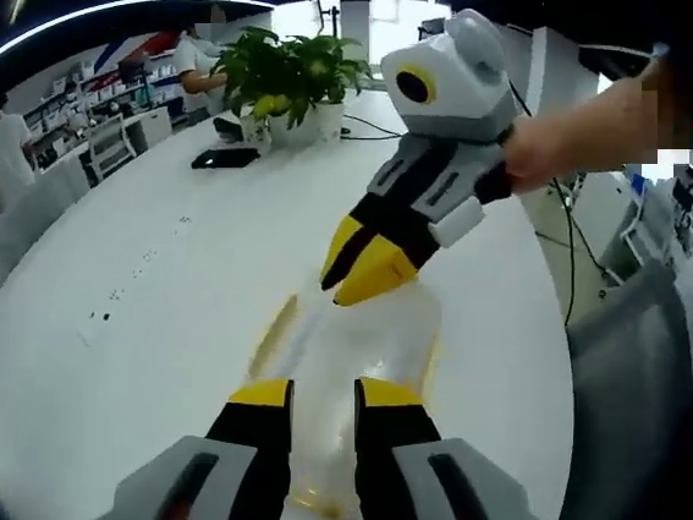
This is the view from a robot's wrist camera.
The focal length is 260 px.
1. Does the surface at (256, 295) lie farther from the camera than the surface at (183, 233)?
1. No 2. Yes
1.
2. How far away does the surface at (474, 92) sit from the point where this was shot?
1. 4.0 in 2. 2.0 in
1.
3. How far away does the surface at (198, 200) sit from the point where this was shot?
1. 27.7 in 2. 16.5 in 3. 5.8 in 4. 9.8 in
2.
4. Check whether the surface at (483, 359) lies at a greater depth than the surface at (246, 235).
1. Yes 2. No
2.
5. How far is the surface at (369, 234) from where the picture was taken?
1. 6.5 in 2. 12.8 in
1.
